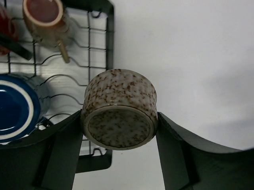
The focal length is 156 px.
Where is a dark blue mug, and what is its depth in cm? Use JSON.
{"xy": [16, 106], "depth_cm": 18.1}
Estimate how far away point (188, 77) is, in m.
0.395
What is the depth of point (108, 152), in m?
0.296
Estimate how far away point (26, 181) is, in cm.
6.4
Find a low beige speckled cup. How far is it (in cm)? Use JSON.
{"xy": [119, 104], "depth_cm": 10.8}
